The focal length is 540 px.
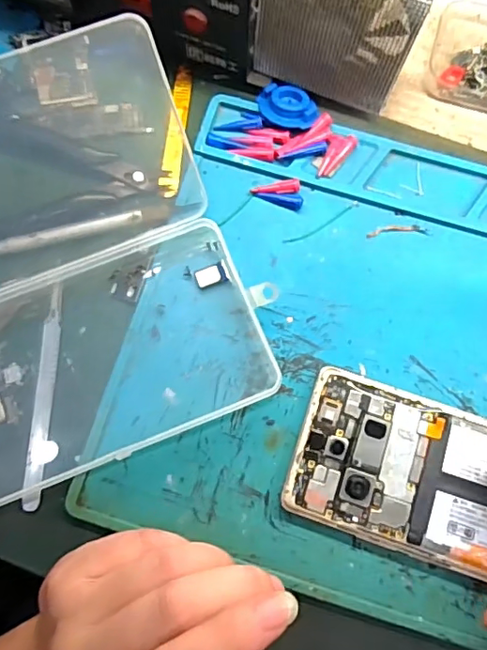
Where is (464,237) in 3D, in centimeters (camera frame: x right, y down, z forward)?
(12.2, -4.9, 29.9)

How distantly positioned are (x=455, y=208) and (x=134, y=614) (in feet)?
0.840

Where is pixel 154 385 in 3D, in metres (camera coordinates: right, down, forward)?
(-0.046, 0.031, 0.279)

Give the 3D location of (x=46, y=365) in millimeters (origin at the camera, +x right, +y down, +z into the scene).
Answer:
(-103, 21, 282)

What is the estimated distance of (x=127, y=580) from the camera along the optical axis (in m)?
0.207

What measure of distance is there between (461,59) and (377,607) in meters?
0.309

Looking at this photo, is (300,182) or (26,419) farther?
(300,182)

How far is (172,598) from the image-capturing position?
0.618 feet

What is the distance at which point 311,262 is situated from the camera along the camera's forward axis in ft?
0.972

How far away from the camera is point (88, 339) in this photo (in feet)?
0.928

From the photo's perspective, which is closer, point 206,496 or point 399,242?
point 206,496

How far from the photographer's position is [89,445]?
0.273 metres

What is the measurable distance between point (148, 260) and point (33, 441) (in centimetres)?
11.0

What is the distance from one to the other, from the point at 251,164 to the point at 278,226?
3.9cm

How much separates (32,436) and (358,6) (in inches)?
10.30

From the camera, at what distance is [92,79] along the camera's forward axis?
31.9 cm

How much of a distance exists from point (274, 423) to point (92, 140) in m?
0.189

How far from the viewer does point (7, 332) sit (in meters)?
0.285

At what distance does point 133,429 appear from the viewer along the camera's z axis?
0.906 ft

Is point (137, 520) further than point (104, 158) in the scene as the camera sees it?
No

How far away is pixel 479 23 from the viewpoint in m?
0.333
